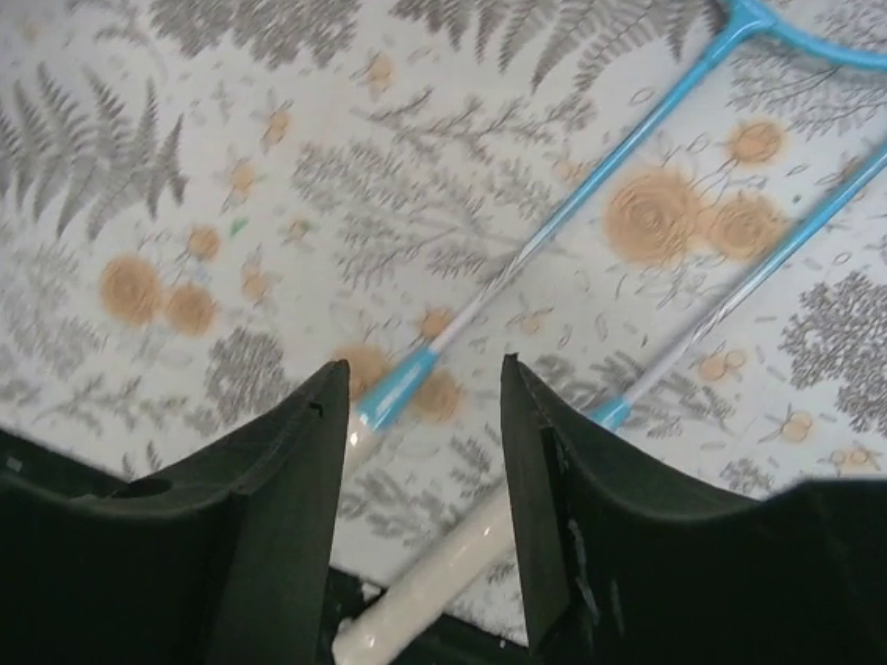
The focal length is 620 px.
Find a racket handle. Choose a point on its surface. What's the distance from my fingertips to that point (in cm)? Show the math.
Where the fingertips would meet: pixel (423, 375), depth ≈ 14.9 cm
Racket handle: pixel (482, 539), depth ≈ 30.4 cm
Forward = object depth − fingertip depth = 30.4 − 14.9 = 15.5 cm
Right of the fingertips ≈ 2.8 cm
Down from the fingertips ≈ 10.1 cm
Distance = √(forward² + right² + down²) = √(15.5² + 2.8² + 10.1²) = 18.7 cm
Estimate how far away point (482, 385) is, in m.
0.32
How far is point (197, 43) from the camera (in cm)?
33.0
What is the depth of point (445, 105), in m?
0.31
